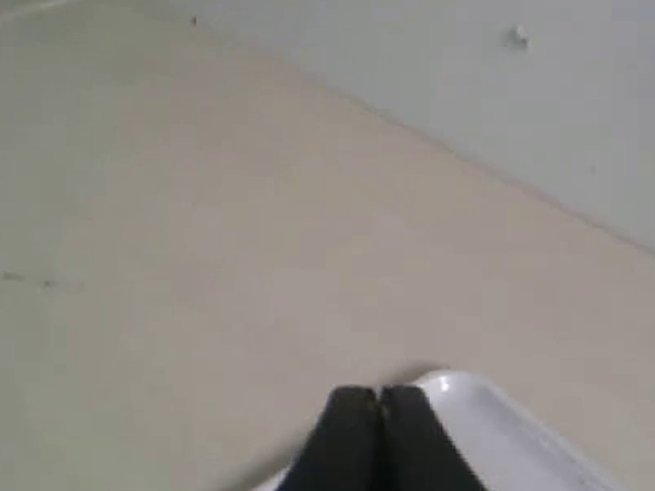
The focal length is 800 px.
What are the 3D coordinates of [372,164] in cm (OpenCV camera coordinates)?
(3.9, -7.0, 68.7)

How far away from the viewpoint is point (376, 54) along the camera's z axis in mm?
725

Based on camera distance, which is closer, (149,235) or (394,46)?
(149,235)

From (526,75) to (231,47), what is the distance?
338mm

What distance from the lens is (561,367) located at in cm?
52.2

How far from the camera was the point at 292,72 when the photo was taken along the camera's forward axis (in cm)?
80.2

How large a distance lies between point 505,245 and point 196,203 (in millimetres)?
243

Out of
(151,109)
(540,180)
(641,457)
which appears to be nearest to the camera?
(641,457)

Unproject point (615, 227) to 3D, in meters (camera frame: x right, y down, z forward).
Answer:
(0.231, -0.014, 0.629)

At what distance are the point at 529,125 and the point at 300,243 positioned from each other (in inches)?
8.40

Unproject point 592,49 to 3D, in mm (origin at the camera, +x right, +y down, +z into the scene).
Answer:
(195, -144, 576)

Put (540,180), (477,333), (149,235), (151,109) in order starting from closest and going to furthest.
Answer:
1. (477,333)
2. (149,235)
3. (540,180)
4. (151,109)

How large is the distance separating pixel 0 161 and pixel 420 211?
1.111 feet

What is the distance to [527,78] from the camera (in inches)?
24.62

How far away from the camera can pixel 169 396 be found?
1.601ft

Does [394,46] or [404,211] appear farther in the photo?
[394,46]

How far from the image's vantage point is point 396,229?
0.622 m

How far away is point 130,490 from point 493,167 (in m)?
0.404

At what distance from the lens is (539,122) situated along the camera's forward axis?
0.636m

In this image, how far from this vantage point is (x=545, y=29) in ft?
1.953

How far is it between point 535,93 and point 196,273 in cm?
29.8

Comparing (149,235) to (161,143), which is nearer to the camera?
(149,235)

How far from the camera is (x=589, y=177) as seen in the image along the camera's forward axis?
625 millimetres
